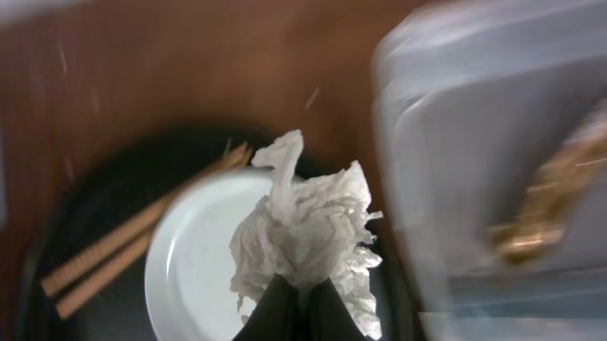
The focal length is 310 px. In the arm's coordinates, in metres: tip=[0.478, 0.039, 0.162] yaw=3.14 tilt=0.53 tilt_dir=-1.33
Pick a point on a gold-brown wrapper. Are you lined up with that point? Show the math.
Gold-brown wrapper: at (545, 203)
Going straight down, the gripper lands at: (329, 228)
Error right in the picture ≈ 0.166 m
Error up in the picture ≈ 0.022 m
Picture right, in the arm's axes = (cos(yaw), sin(yaw)) = (cos(3.14), sin(3.14)) = (-1.000, 0.002)
Picture up, in the arm's axes = (-sin(yaw), cos(yaw)) = (-0.002, -1.000)
Move = error right * picture right + error up * picture up = 0.166 * (-1.000, 0.002) + 0.022 * (-0.002, -1.000) = (-0.166, -0.022) m
New position = tip + move = (0.478, 0.039) + (-0.166, -0.022) = (0.312, 0.017) m
Length of the move = sqrt((-0.166)^2 + (-0.022)^2) = 0.167 m
Lined up (within 0.02 m)? 0.167 >= 0.02, so no
